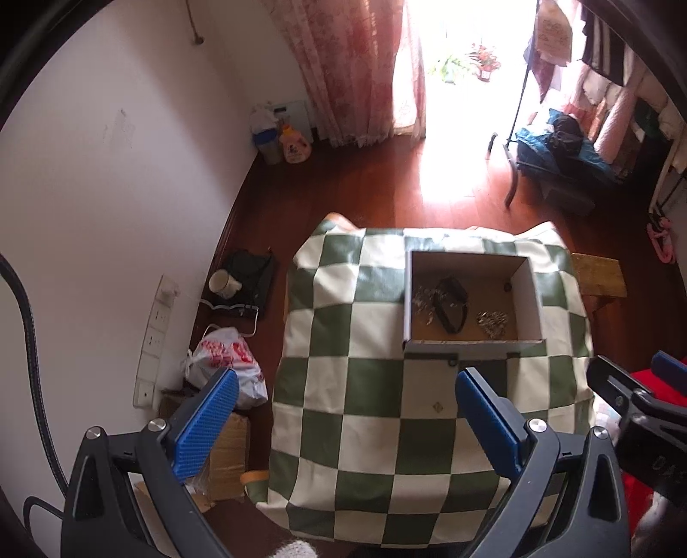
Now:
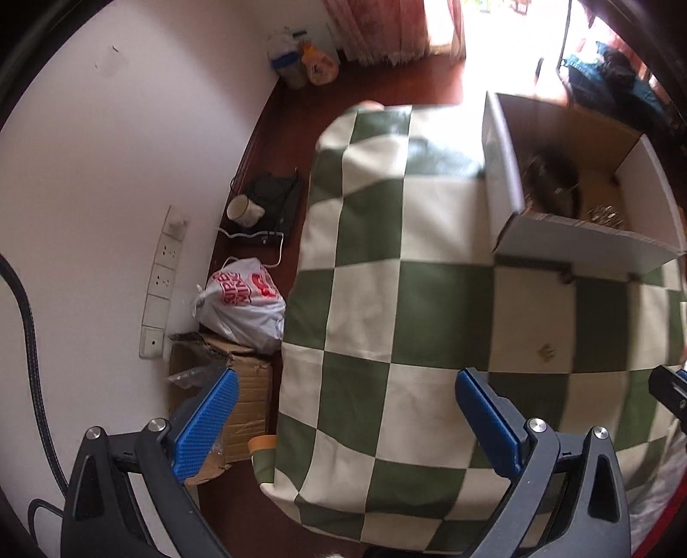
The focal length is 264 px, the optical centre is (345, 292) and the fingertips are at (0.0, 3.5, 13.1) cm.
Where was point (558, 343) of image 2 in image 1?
[447, 400]
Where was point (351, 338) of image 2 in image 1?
[320, 401]
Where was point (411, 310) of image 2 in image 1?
[354, 385]
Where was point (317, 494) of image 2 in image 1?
[302, 498]
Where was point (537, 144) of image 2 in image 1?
[442, 275]
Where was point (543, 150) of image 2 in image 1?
[446, 279]
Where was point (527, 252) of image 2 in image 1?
[424, 351]
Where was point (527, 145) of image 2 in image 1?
[435, 276]
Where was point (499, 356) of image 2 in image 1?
[406, 410]
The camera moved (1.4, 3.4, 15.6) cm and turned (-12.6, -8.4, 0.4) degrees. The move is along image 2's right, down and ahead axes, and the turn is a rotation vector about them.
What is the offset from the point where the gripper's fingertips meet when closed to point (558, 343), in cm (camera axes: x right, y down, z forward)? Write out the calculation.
Same point in image 1: (447, 400)
Lens distortion: too large to triangulate
Depth ≈ 15.1 cm
Right of the camera ≈ 16.5 cm
Down from the camera ≈ 3.9 cm
Offset = (right, down, depth) - fingertips = (16.5, 3.9, 15.1) - (0.0, 3.5, 13.1) = (16.5, 0.4, 2.0) cm
Would closing now pinch that exact spot? no
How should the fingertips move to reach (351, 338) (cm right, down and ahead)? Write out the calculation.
Same point in image 1: (320, 401)
Lens distortion: small
Without the rotation = (320, 401) rotated by (12.6, 8.4, -0.4) degrees = (360, 338)
Shift in x = 360 - 351 = 9 px, too small to triangulate
Depth ≈ 22.1 cm
Right of the camera = (x - centre x) × depth / focal length = (351 - 345) × 22.1 / 264 = 0.5 cm
Down from the camera = (y - centre y) × depth / focal length = (338 - 292) × 22.1 / 264 = 3.9 cm
Offset = (right, down, depth) - fingertips = (0.5, 3.9, 22.1) - (0.0, 3.5, 13.1) = (0.5, 0.4, 9.0) cm
Would closing now pinch that exact spot? no
